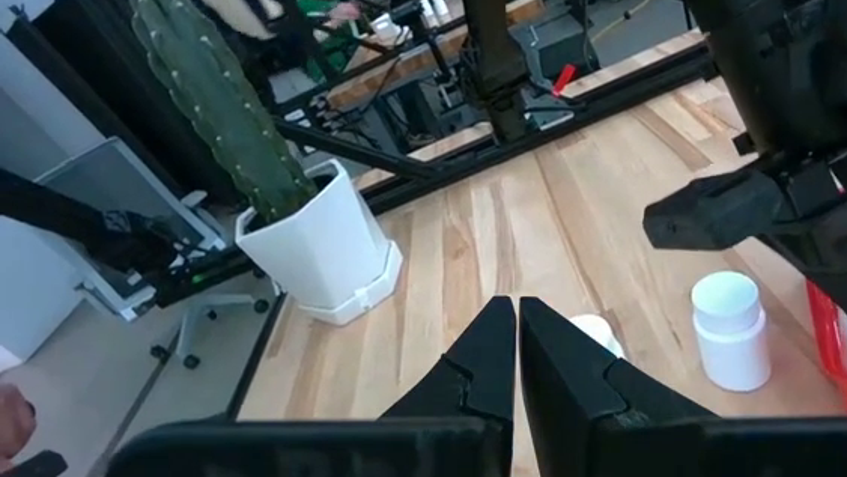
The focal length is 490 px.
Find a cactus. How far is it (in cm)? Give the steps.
Position in the image: (196, 66)
Edges: (182, 112), (241, 72)
Size in the image = √((241 − 182)² + (112 − 72)²) = 71 px
Physical size ≈ 6.3 cm
Distance = focal length × physical size / size in the image = 490 × 6.3 / 71 = 43.5 cm
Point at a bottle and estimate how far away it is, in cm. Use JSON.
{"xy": [727, 309], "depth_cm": 27.3}
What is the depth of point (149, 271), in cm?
76.6
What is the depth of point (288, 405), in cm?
47.7
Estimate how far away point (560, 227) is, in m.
0.522
